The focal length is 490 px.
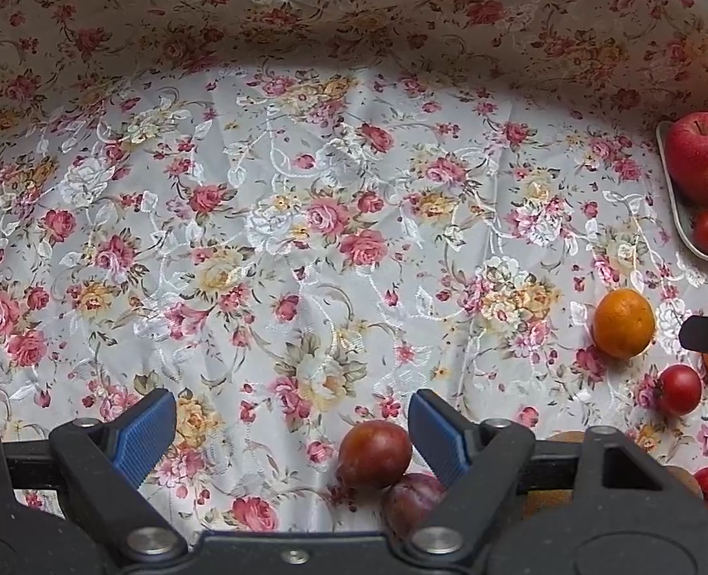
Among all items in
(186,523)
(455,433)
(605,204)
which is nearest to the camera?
(455,433)

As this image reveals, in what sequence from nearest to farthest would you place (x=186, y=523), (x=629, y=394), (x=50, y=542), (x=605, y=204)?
(x=50, y=542) < (x=186, y=523) < (x=629, y=394) < (x=605, y=204)

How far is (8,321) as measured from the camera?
25.5 centimetres

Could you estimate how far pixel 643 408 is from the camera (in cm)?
27.4

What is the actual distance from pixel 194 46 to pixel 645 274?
40.6 cm

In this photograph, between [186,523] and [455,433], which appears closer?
[455,433]

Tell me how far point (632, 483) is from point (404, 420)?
0.608ft

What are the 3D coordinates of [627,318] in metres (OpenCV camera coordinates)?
(0.168, 0.019, 0.263)

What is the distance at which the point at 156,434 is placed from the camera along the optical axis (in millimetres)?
120

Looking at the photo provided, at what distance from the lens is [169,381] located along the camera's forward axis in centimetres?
25.7

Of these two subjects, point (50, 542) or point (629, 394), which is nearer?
point (50, 542)

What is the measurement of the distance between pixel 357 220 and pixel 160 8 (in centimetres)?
23.6

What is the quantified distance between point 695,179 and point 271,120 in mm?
339

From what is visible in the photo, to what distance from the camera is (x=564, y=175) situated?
34.3 centimetres

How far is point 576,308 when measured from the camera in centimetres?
29.7

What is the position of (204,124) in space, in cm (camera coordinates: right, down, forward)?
(-10.9, -12.2, 33.3)

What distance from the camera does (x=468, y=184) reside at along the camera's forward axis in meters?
0.33

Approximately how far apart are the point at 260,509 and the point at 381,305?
136 mm

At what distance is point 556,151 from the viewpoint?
13.84 inches

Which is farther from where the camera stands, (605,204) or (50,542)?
(605,204)

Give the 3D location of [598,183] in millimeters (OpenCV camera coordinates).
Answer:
(196, -81, 344)

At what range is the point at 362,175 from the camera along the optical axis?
318 millimetres

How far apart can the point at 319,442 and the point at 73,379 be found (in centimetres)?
15.1
